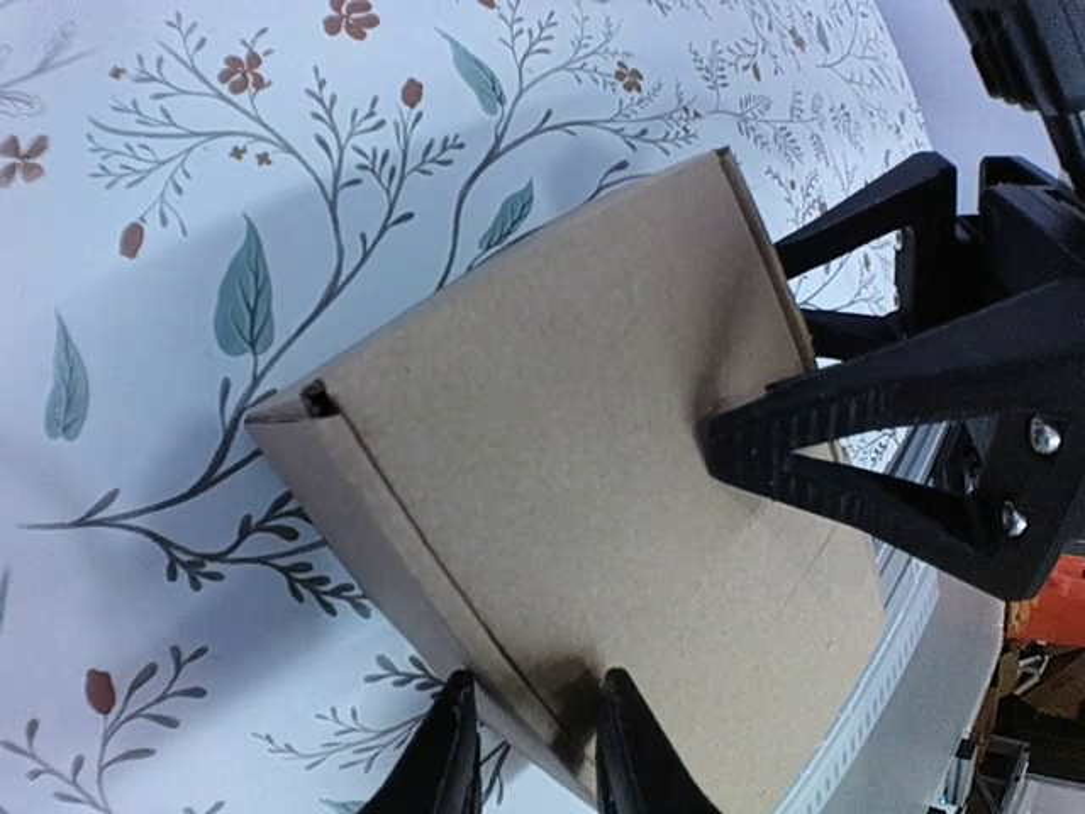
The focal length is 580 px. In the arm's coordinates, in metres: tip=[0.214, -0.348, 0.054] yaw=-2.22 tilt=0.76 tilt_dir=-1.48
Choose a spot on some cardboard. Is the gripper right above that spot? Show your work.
Cardboard: at (495, 462)
Where the gripper would land: (539, 697)
Error right in the image ≈ -0.011 m
Error up in the image ≈ 0.043 m
Image right, in the arm's axes = (cos(yaw), sin(yaw)) = (cos(-2.22), sin(-2.22)) = (-0.605, -0.797)
Image up, in the arm's axes = (-sin(yaw), cos(yaw)) = (0.797, -0.605)
Move = error right × image right + error up × image up = -0.011 × (-0.605, -0.797) + 0.043 × (0.797, -0.605) = (0.041, -0.017) m
Target = tip + move = (0.214, -0.348) + (0.041, -0.017) = (0.255, -0.365) m
Length of the move = √(0.041² + (-0.017)²) = 0.044 m
Lined up (within 0.02 m)? 0.044 ≥ 0.02, so no
